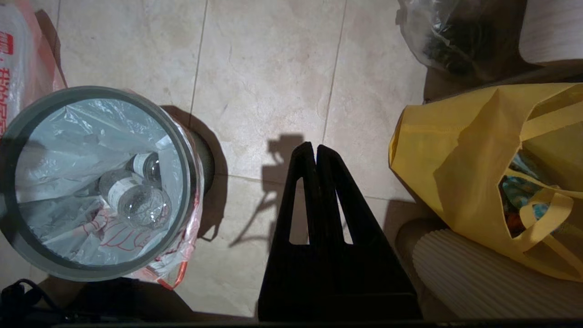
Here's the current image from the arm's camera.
Find any bin and give the pixel.

(95, 181)

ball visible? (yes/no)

no

